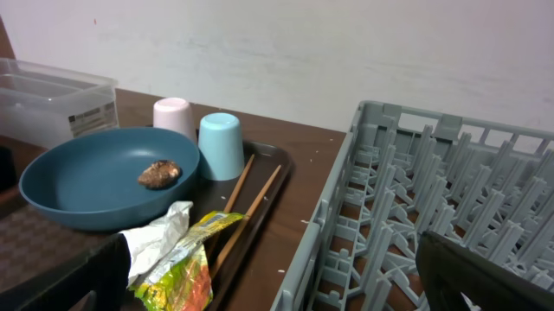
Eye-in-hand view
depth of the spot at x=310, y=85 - 59.4 centimeters
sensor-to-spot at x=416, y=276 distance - 28.3 centimeters
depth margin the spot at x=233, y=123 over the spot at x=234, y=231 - 7.4 centimeters
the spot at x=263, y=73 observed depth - 61.5 centimeters
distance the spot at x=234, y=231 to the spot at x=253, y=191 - 8.4 centimeters
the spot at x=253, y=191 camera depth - 39.9 centimeters
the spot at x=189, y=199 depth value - 37.5 centimeters
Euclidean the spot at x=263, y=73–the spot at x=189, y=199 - 35.0 centimeters
